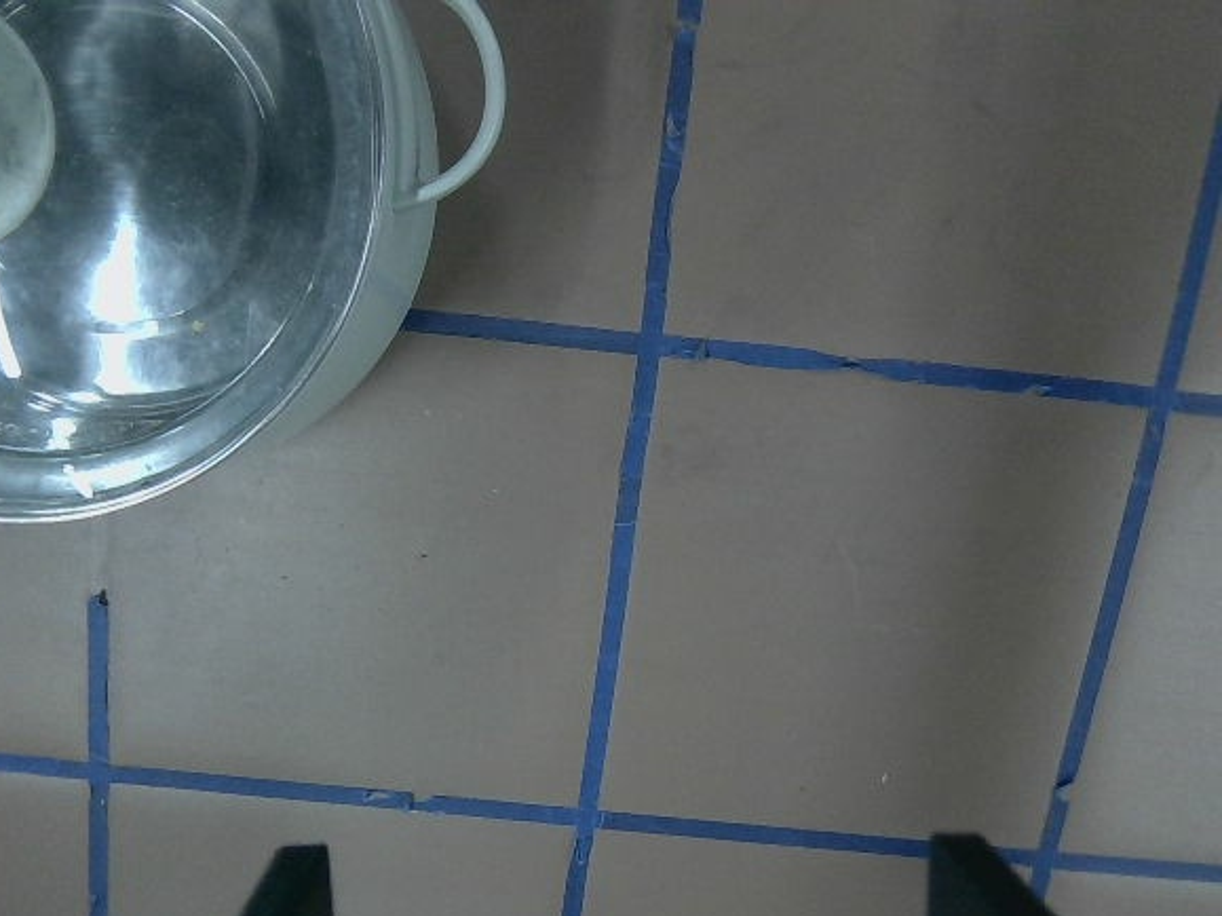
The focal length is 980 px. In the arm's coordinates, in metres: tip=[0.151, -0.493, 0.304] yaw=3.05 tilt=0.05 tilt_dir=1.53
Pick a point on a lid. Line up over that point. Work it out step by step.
Lid: pixel (148, 277)
Where the gripper would land: (576, 526)
Offset right in the picture ≈ -0.167 m
Offset up in the picture ≈ 0.114 m
Picture right, in the arm's axes = (cos(yaw), sin(yaw)) = (cos(3.05), sin(3.05)) = (-0.996, 0.091)
Picture up, in the arm's axes = (-sin(yaw), cos(yaw)) = (-0.091, -0.996)
Move = offset right × picture right + offset up × picture up = -0.167 × (-0.996, 0.091) + 0.114 × (-0.091, -0.996) = (0.156, -0.129) m
Goal = tip + move = (0.151, -0.493) + (0.156, -0.129) = (0.307, -0.622) m
Distance to move = √(0.156² + (-0.129)²) = 0.202 m
Lined up before the move (within 0.02 m)? 0.202 ≥ 0.02, so no
